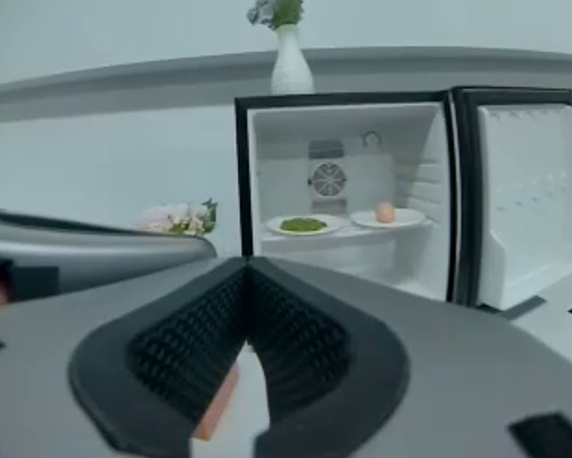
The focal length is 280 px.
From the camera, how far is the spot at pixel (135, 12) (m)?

0.706 m

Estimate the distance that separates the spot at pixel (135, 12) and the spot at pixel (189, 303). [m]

1.122 m

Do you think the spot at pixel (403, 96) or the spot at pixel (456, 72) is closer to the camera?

the spot at pixel (403, 96)

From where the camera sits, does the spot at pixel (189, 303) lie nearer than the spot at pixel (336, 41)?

yes

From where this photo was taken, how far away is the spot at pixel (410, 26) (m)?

0.778 m

